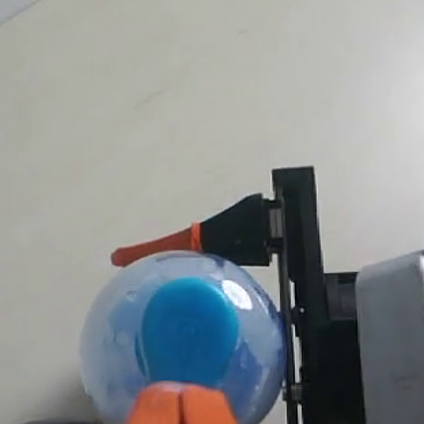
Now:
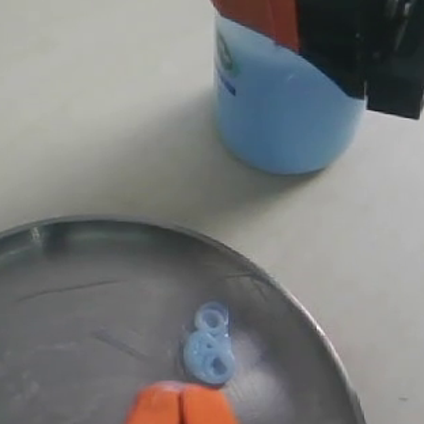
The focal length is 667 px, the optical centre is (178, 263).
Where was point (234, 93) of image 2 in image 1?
hidden
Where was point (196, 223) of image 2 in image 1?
hidden
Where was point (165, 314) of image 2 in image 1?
out of view
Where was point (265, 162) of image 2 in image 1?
hidden
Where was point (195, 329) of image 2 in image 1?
out of view
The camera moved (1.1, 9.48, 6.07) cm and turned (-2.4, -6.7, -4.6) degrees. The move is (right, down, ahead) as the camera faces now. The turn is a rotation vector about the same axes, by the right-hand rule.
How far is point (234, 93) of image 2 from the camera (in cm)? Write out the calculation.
Match in image 1: hidden, so can't triangulate
Estimated depth ≈ 33.9 cm
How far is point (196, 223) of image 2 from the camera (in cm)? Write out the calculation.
Match in image 1: hidden, so can't triangulate
Estimated depth ≈ 37.6 cm
